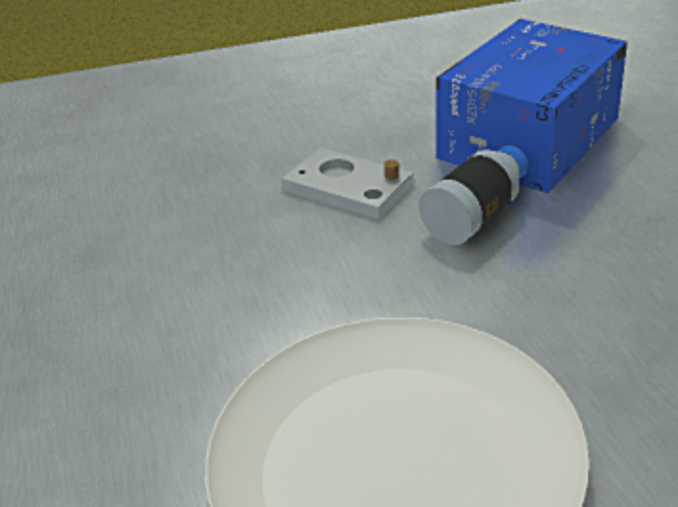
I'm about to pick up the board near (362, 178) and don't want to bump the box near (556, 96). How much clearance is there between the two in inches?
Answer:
~1.8 inches.
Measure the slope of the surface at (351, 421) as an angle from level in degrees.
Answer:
~0°.
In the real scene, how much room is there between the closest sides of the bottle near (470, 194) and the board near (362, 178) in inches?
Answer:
~1.5 inches.
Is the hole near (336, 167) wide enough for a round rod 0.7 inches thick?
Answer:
Yes.
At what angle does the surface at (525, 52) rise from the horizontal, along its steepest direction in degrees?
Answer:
~0°.
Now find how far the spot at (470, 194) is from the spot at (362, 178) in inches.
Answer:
~4.7 inches.
